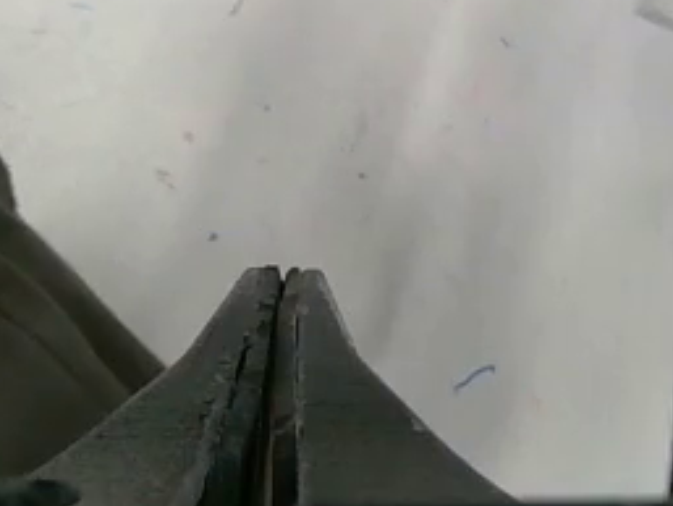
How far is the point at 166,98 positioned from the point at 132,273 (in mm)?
48

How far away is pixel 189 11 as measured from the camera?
0.909ft

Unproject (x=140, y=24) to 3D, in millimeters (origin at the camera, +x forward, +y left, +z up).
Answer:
(264, 52, 60)

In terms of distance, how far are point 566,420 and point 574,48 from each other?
163 mm

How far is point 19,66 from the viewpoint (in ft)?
0.772

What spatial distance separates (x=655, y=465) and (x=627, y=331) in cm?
5.4

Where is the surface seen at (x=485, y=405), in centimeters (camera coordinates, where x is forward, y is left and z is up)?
(34.6, -4.9, -4.9)

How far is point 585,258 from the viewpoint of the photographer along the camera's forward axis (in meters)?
0.412

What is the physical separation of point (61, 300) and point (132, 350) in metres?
0.027

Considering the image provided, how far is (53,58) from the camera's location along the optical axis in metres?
0.242

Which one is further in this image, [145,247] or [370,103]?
[370,103]

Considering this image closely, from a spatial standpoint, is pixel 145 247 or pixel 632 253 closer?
pixel 145 247

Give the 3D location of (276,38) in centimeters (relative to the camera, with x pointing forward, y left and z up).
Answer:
(30.2, 1.8, 6.5)

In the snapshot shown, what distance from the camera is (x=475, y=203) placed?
364 mm

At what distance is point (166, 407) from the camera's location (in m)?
0.095

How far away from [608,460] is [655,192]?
137 millimetres

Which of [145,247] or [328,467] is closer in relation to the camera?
[328,467]

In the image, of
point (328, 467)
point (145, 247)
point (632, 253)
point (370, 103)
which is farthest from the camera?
point (632, 253)

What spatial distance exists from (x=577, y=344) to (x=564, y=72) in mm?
117

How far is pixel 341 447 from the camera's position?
86 mm

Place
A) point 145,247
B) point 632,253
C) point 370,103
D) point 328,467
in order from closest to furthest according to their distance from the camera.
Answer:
point 328,467, point 145,247, point 370,103, point 632,253

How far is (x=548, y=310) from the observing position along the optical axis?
1.267 feet

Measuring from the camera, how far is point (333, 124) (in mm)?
314
